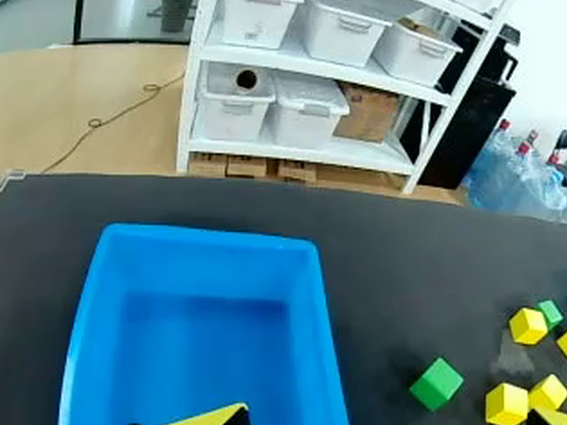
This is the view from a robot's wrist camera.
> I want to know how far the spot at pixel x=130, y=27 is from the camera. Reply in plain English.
Along the camera's viewing axis, the spot at pixel x=130, y=27 is 2.51 meters out.
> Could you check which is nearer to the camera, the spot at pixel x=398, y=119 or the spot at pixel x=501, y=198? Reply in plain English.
In the comparison between the spot at pixel x=398, y=119 and the spot at pixel x=501, y=198, the closer to the camera is the spot at pixel x=501, y=198.
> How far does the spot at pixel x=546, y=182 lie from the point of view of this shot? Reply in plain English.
The spot at pixel x=546, y=182 has a depth from the camera of 1.52 meters.
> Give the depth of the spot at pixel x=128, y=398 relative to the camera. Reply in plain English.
The estimated depth of the spot at pixel x=128, y=398 from the camera is 0.24 meters.
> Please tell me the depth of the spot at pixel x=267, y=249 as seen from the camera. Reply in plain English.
Along the camera's viewing axis, the spot at pixel x=267, y=249 is 0.29 meters out.
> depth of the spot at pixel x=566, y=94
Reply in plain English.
From where the picture was taken, the spot at pixel x=566, y=94 is about 1.88 meters away.
